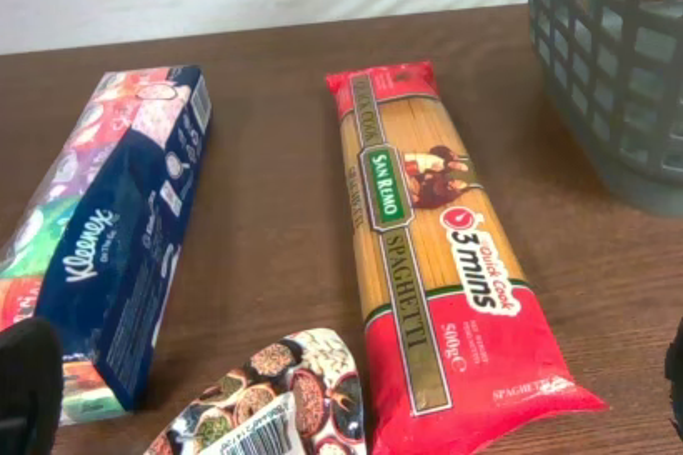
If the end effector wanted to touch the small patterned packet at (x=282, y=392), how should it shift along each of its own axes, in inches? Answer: left: 1.5, down: 3.1, forward: 2.2
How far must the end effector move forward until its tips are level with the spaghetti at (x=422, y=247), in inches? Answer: 6.6
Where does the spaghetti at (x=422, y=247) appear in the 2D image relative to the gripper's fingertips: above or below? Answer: above
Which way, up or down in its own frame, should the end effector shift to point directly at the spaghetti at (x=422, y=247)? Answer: down
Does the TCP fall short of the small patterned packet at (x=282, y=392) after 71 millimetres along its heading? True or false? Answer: false
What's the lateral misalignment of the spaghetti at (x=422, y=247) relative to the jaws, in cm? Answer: right: 1.3
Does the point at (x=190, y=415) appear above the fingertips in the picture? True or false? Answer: false
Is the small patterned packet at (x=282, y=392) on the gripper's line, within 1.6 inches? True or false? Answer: false
